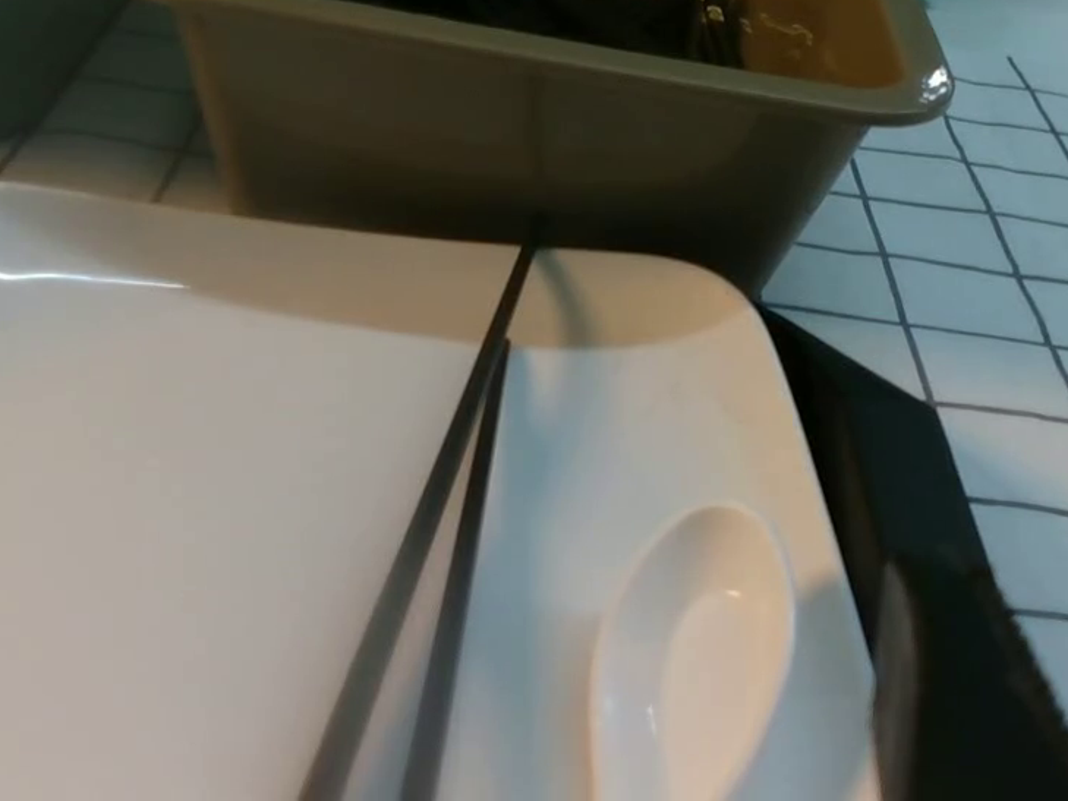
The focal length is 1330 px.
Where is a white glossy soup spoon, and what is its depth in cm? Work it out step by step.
Pixel: (692, 626)
Endpoints: (595, 651), (791, 651)
Apparent size = 791 - 595 = 196 px
Real size ≈ 4.2 cm
Distance = focal length · real size / apparent size = 1330 · 4.2 / 196 = 28.5 cm
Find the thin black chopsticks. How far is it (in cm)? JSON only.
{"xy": [444, 478], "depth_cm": 32.1}
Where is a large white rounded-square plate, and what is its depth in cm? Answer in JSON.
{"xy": [85, 479], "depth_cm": 30.6}
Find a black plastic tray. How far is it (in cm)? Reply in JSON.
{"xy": [875, 435], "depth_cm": 33.5}
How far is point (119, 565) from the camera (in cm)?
28.8
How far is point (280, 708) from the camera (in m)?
0.266
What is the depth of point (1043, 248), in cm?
48.6
